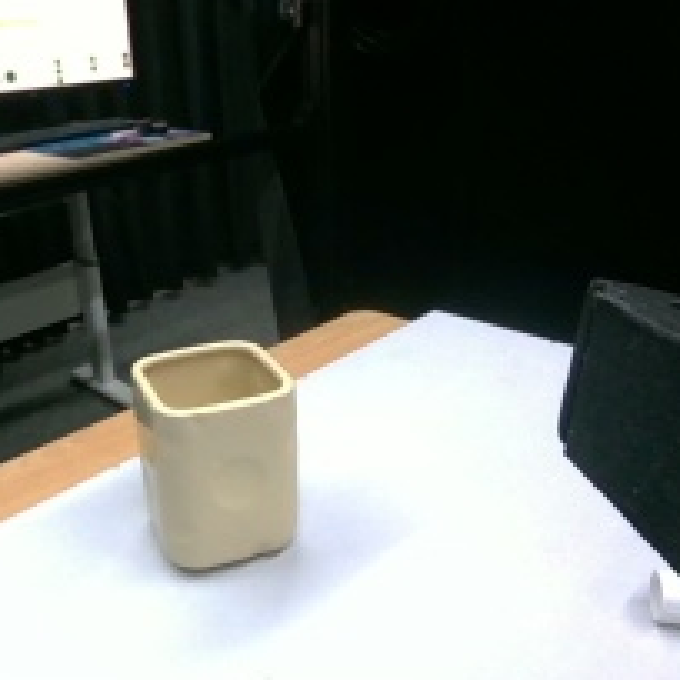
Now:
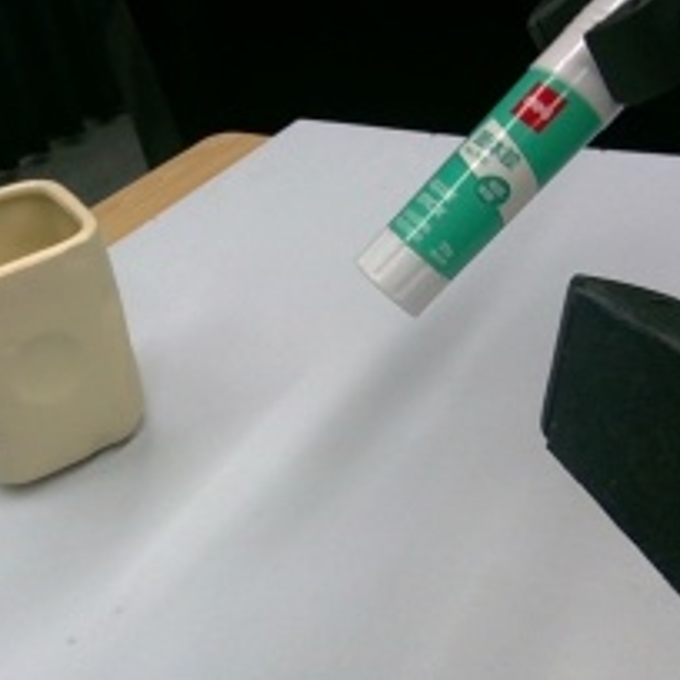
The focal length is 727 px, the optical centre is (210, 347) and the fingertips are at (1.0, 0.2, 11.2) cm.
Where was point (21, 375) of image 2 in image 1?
[220, 484]
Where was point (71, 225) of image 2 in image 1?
[271, 380]
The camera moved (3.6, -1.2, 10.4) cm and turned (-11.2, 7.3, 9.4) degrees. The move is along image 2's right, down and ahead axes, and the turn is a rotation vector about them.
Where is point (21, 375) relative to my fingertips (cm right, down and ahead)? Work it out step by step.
In image 1: (220, 484)
Lens distortion: small
With the camera's turn undone = (220, 484) rotated by (11.2, -7.3, -9.4) degrees = (138, 345)
Disparity in x = 138 - 21 = 117 px
Pixels from centre = 138 - 210 = -72 px
Depth = (focal length · move right - pixels from centre · move ahead) / disparity = (727 · 3.6 - (-72) · 10.4) / 117 = (2617.2 - (-748.8)) / 117 = 3366 / 117 = 28.8 cm
Right of the camera = (x - centre x) · depth / focal length = (21 - 210) · 28.8 / 727 = -7.5 cm
Down from the camera = (y - centre y) · depth / focal length = (375 - 347) · 28.8 / 727 = 1.1 cm
Offset = (right, down, depth) - fingertips = (-7.5, 1.1, 28.8) - (1.0, 0.2, 11.2) = (-8.5, 0.9, 17.6) cm
Is that point where the fingertips would close? no
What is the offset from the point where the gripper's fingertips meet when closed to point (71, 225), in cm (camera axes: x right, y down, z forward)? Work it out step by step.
In image 1: (271, 380)
Lens distortion: small
With the camera's turn undone = (271, 380) rotated by (11.2, -7.3, -9.4) degrees = (171, 235)
Disparity in x = 171 - 71 = 100 px
Pixels from centre = 171 - 210 = -39 px
Depth = (focal length · move right - pixels from centre · move ahead) / disparity = (727 · 3.6 - (-39) · 10.4) / 100 = (2617.2 - (-405.6)) / 100 = 3022.8 / 100 = 30.2 cm
Right of the camera = (x - centre x) · depth / focal length = (71 - 210) · 30.2 / 727 = -5.8 cm
Down from the camera = (y - centre y) · depth / focal length = (225 - 347) · 30.2 / 727 = -5.1 cm
Offset = (right, down, depth) - fingertips = (-5.8, -5.1, 30.2) - (1.0, 0.2, 11.2) = (-6.8, -5.3, 19.0) cm
Is that point where the fingertips would close? no
